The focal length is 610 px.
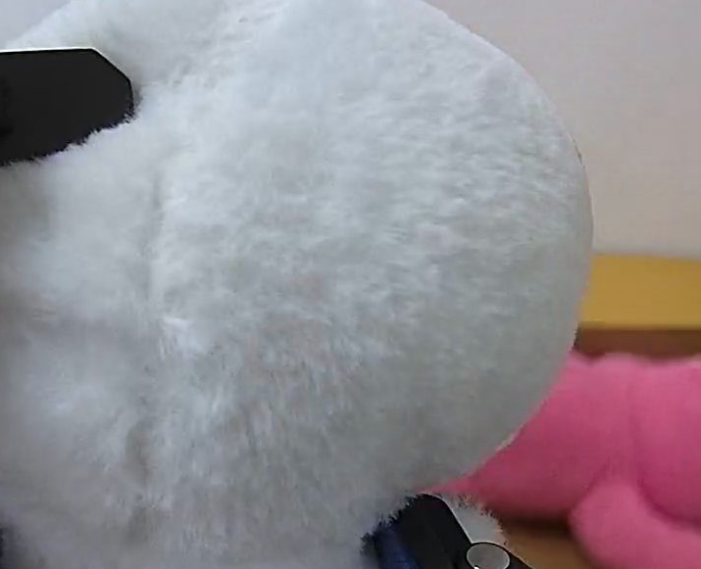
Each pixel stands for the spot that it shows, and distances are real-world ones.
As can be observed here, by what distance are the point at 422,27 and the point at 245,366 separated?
0.058 m

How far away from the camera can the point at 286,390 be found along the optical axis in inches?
3.17

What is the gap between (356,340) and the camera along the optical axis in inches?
3.26

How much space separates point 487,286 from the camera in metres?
0.087

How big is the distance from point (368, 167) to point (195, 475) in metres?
0.049

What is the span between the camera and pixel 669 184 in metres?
0.806

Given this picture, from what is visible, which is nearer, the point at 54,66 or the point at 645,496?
the point at 54,66

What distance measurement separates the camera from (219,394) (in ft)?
0.257

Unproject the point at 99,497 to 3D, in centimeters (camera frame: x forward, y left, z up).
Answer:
(8.0, 3.6, -3.3)

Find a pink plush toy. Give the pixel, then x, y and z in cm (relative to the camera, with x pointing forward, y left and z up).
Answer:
(649,463), at (35.5, -20.7, -11.5)

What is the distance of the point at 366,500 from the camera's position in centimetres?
9.0

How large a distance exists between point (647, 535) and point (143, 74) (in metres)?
0.388

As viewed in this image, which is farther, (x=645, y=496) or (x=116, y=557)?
(x=645, y=496)

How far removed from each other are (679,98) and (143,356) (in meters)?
0.894

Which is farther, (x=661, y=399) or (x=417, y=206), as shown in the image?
(x=661, y=399)

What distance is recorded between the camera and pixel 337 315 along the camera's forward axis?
82mm

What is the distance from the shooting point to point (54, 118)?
0.252ft

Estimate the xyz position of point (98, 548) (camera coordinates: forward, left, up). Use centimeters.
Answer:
(8.2, 3.7, -4.2)
